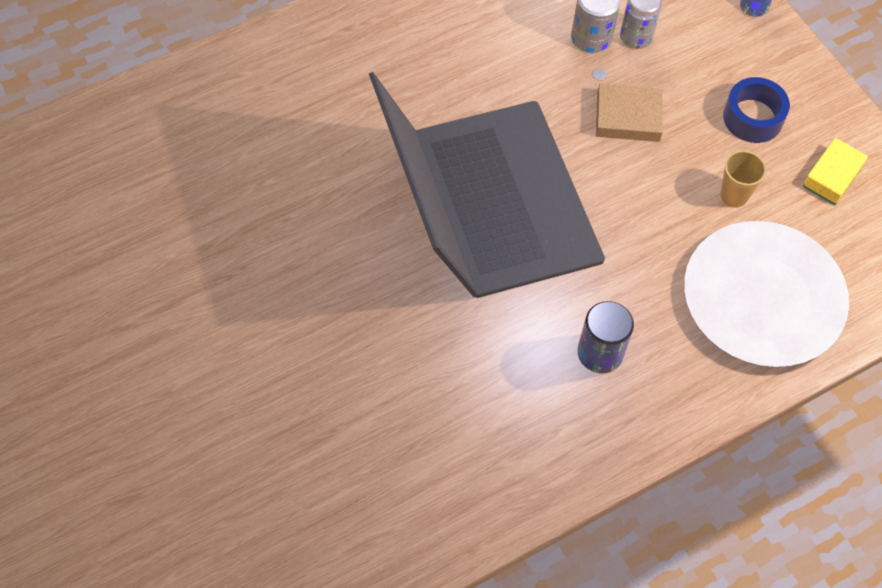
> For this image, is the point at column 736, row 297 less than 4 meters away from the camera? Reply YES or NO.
YES
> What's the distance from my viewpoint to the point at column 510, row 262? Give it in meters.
2.29 meters
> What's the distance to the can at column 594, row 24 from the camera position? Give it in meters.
2.43 meters
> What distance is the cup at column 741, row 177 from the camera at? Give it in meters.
2.37 meters
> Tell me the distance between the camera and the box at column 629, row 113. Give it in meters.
2.41 meters
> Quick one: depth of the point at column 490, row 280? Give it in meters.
2.27 meters
